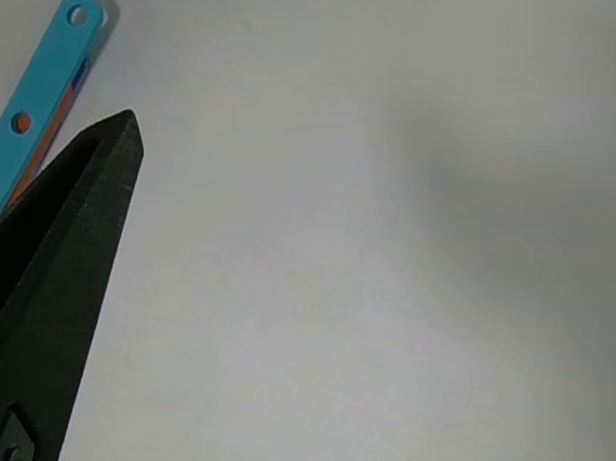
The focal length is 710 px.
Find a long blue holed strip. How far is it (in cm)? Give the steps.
Location: (51, 80)
Opposite edges: (1, 113), (50, 140)
Size in the image = √((50 - 1)² + (140 - 113)²) = 56 px
Physical size ≈ 2.3 cm
Distance from the camera = focal length · physical size / size in the image = 710 · 2.3 / 56 = 29.2 cm
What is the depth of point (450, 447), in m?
0.247
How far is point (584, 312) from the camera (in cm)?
24.7
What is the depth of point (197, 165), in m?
0.282
